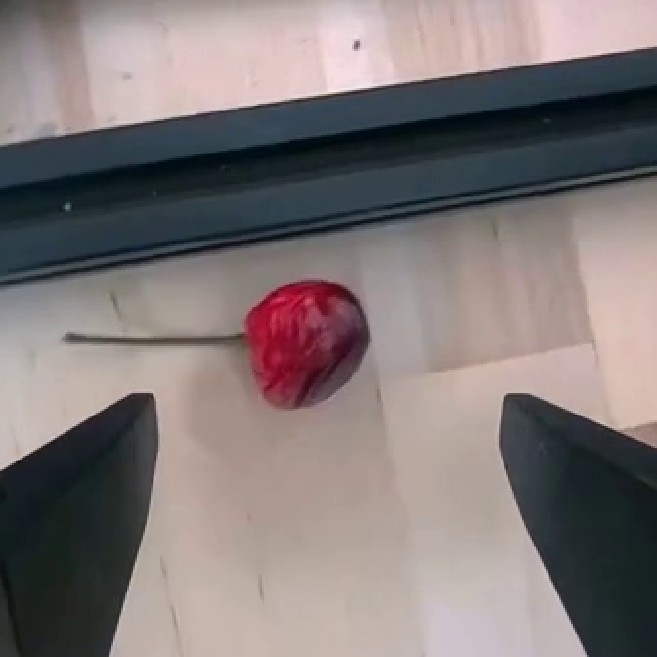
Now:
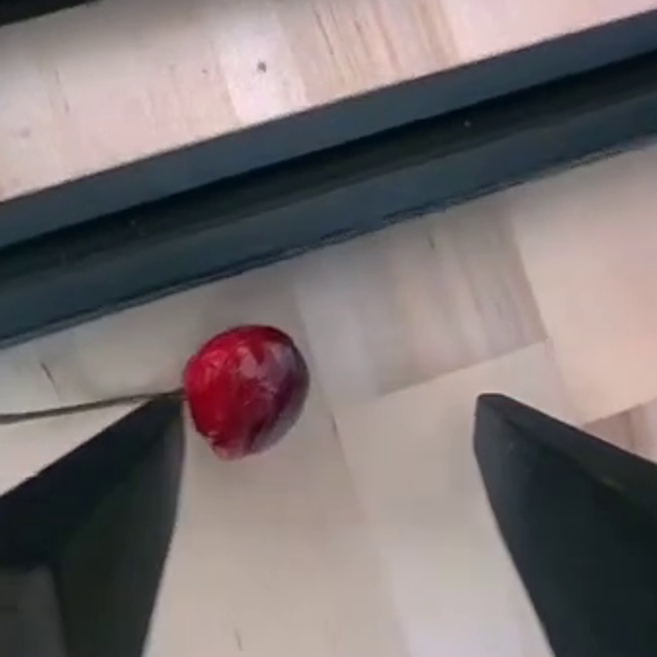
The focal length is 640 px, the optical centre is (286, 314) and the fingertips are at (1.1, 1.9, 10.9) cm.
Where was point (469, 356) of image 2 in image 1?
[516, 346]
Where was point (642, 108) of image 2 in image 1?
out of view
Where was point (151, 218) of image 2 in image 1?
[237, 167]
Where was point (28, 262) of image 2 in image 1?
[120, 190]
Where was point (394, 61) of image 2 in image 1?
[480, 54]
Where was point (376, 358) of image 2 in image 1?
[430, 332]
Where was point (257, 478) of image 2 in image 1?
[304, 431]
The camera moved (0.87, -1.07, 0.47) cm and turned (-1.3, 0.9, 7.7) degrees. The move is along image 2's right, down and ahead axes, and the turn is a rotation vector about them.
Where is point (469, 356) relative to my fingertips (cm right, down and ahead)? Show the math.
Same point in image 1: (516, 346)
Lens distortion: small
Without the rotation = (516, 346) rotated by (1.3, -0.9, -7.7) degrees = (506, 301)
Disparity in y = 301 - 356 = -55 px
Pixels from centre = 301 - 314 = -13 px
Depth = (focal length * move down - pixels from centre * move ahead) / disparity = (640 * (-1.07) - (-13) * 0.47) / (-55) = (-684.8 - (-6.11)) / (-55) = -678.69 / (-55) = 12.3 cm
Right of the camera = (x - centre x) * depth / focal length = (469 - 286) * 12.3 / 640 = 3.5 cm
Down from the camera = (y - centre y) * depth / focal length = (356 - 314) * 12.3 / 640 = 0.8 cm
From the fingertips = (right, down, depth) - fingertips = (3.5, 0.8, 12.3) - (1.1, 1.9, 10.9) = (2.4, -1.1, 1.4) cm
Would the fingertips close on that exact spot? no
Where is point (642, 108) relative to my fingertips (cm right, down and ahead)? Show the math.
Same point in image 1: out of view, so can't triangulate
Estimated depth ~ 10.3 cm
Right of the camera = (x - centre x) * depth / focal length = (642 - 286) * 10.3 / 640 = 5.7 cm
Down from the camera = (y - centre y) * depth / focal length = (108 - 314) * 10.3 / 640 = -3.3 cm
From the fingertips = (right, down, depth) - fingertips = (5.7, -3.3, 10.3) - (1.1, 1.9, 10.9) = (4.6, -5.2, -0.6) cm
Would the fingertips close on that exact spot? no
